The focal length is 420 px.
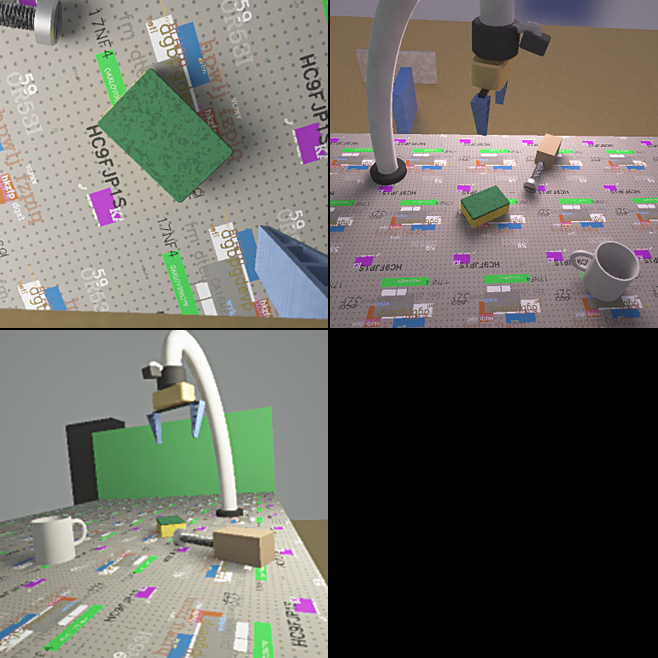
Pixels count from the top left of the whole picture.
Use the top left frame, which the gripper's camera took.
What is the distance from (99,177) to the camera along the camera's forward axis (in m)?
0.387

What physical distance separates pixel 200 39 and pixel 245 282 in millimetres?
232

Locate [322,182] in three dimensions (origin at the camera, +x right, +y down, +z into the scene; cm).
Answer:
(14.4, 1.6, 40.1)

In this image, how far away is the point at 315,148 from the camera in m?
0.394

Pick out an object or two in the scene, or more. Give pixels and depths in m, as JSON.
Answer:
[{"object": "sponge", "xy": [165, 136], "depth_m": 0.345}, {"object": "bolt", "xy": [0, 13], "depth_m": 0.326}]

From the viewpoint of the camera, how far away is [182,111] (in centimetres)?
34.2

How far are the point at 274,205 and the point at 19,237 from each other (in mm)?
241

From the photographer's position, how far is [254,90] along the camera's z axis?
14.94 inches

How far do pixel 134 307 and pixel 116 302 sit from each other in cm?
1.8

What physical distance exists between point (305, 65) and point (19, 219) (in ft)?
0.960

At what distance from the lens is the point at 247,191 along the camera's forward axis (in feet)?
1.308

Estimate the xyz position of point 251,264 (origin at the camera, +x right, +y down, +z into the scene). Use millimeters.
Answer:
(84, 96, 415)

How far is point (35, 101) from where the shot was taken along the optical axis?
14.54 inches

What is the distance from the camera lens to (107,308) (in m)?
0.416

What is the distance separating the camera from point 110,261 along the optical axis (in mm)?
406
